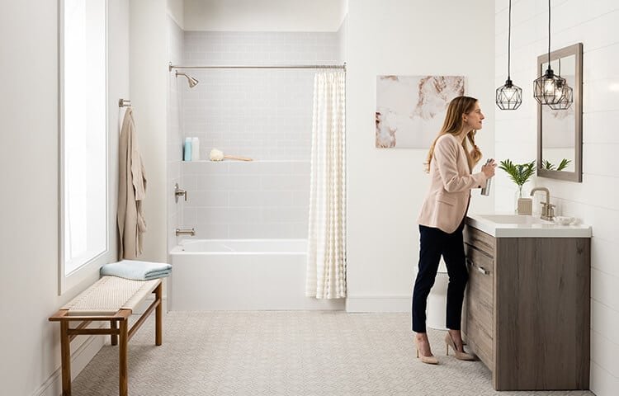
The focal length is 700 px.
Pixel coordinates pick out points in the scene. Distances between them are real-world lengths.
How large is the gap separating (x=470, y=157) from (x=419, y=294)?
2.87ft

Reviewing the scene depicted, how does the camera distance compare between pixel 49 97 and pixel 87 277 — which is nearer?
pixel 49 97

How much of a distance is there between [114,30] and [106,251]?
1526mm

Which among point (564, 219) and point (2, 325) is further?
point (564, 219)

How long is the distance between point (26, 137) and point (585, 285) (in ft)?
9.48

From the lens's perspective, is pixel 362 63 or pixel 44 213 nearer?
pixel 44 213

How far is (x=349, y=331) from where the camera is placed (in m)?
4.98

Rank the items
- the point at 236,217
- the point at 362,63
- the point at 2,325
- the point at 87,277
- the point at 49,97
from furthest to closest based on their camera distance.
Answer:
the point at 236,217 > the point at 362,63 > the point at 87,277 > the point at 49,97 > the point at 2,325

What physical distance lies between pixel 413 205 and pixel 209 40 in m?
2.54

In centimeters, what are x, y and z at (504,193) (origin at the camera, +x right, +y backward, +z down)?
(138, -498, -3)

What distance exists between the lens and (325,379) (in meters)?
3.96

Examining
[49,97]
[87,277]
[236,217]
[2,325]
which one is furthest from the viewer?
[236,217]

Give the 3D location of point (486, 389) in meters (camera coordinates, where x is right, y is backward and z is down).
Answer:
(0.95, -3.78, 1.03)

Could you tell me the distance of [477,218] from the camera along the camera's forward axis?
4.17 metres

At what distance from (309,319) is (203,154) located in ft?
6.83

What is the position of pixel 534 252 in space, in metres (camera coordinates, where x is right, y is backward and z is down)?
(1.17, -3.67, 0.29)

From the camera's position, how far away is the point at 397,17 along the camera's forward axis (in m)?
5.46

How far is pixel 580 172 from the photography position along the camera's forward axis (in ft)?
12.5

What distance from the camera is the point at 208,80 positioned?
6547mm

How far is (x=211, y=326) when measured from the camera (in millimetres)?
5094

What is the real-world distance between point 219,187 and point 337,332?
7.09 feet

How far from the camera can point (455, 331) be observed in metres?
4.30

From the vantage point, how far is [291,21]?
655 centimetres
